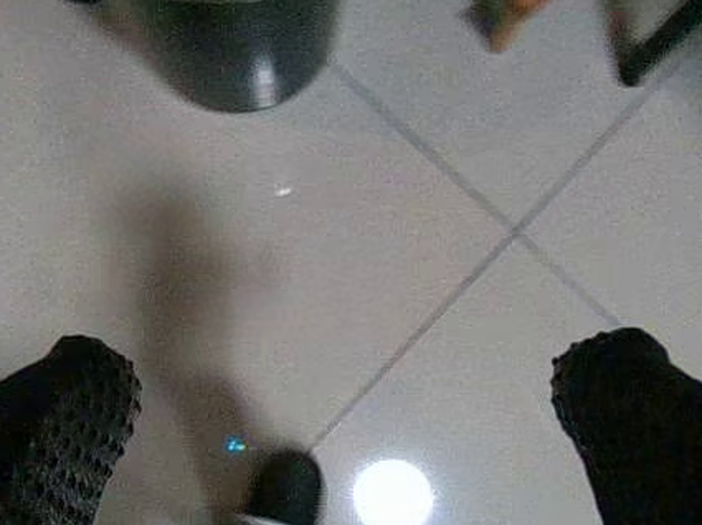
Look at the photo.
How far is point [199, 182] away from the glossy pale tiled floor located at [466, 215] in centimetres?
25.4
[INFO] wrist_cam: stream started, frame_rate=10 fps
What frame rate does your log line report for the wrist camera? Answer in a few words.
10 fps
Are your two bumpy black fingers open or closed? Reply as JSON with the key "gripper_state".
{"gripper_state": "open"}
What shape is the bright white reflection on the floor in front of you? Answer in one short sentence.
The bright reflection is round.
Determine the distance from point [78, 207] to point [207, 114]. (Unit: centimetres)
14.8
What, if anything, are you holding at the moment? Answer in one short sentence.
I am not holding anything.
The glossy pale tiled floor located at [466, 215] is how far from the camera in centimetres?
64.8
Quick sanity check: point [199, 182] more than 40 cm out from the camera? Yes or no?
yes
